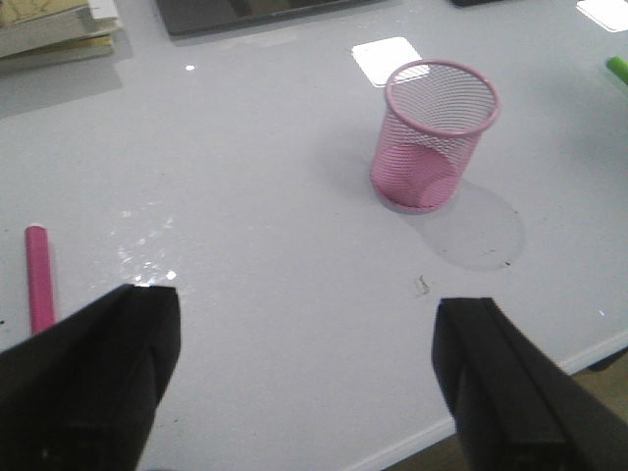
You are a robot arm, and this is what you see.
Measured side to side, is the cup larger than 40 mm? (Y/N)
Y
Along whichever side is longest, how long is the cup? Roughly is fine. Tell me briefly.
About 128 mm, I think.
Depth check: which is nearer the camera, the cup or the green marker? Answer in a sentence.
It's the cup.
